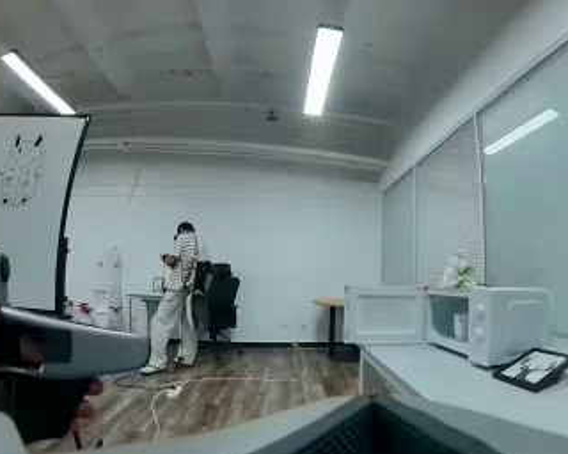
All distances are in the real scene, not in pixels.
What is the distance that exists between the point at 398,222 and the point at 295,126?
2.08 m

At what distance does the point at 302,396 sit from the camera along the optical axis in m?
2.02

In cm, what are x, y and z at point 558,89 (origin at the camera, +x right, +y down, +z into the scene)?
(140.3, -85.2, 91.2)

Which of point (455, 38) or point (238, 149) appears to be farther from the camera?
point (238, 149)

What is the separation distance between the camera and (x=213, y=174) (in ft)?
13.64

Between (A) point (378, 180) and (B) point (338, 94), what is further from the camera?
(A) point (378, 180)

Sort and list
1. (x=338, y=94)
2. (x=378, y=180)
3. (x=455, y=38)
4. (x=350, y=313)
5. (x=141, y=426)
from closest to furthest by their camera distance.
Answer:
1. (x=350, y=313)
2. (x=141, y=426)
3. (x=455, y=38)
4. (x=338, y=94)
5. (x=378, y=180)

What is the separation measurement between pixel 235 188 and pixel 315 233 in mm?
1336

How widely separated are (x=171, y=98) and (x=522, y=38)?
4.54m

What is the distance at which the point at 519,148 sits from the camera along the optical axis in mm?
1220

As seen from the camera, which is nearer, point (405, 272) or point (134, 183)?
point (405, 272)

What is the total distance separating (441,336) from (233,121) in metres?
4.06

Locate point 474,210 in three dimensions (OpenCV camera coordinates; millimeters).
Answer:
(1367, -164, 1633)

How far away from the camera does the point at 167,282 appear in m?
2.85

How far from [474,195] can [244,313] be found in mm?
3174

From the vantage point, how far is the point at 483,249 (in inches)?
58.37

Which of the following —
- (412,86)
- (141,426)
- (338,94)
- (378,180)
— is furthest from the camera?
(378,180)

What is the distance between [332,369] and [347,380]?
13.66 inches

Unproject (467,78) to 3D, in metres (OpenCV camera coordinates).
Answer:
(1.446, -1.341, 1.810)

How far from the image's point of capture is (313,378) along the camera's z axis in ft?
7.99

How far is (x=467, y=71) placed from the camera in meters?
1.81

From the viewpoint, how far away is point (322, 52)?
2.06 metres

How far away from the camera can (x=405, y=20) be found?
2.28 meters
